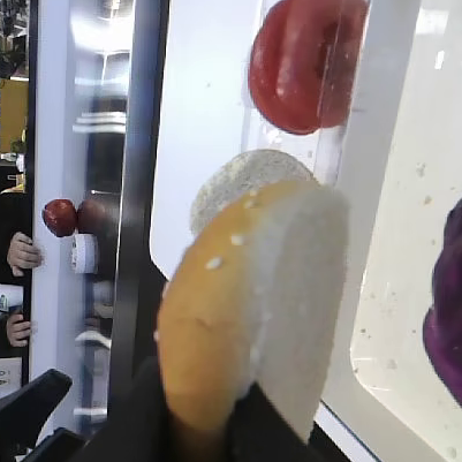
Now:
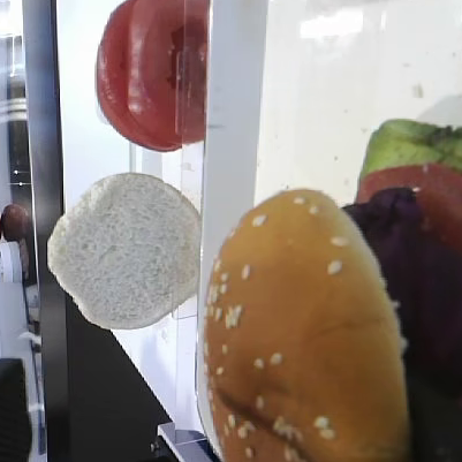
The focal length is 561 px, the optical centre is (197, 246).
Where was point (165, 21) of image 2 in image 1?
[319, 18]
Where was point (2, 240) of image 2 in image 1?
[76, 232]
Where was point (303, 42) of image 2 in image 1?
[454, 38]
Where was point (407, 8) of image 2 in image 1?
out of view
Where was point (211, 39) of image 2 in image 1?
[365, 32]
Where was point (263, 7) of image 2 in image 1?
[413, 9]
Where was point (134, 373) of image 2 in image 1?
hidden
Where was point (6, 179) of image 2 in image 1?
[80, 177]
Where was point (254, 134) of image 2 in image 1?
[391, 120]
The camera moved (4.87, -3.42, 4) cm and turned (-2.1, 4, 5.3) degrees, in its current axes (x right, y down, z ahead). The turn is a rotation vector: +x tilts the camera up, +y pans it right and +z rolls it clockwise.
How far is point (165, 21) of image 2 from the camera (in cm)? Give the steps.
In image 1: (319, 18)
Lens distortion: small
With the camera's turn undone = (319, 18) rotated by (2.1, -4, -5.3) degrees = (258, -12)
Disparity in x = 258 − 165 = 93 px
Pixels from centre = 258 − 197 = 61 px
Depth = (focal length × move right − pixels from centre × move ahead) ÷ disparity = (561 × 4.87 − 61 × 4) ÷ 93 = (2732.07 − 244) ÷ 93 = 2488.07 ÷ 93 = 26.8 cm
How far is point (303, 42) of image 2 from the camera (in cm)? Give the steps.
In image 1: (454, 38)
Lens distortion: small
With the camera's turn undone = (454, 38) rotated by (2.1, -4, -5.3) degrees = (391, 0)
Disparity in x = 391 − 303 = 88 px
Pixels from centre = 391 − 197 = 194 px
Depth = (focal length × move right − pixels from centre × move ahead) ÷ disparity = (561 × 4.87 − 194 × 4) ÷ 88 = (2732.07 − 776) ÷ 88 = 1956.07 ÷ 88 = 22.2 cm
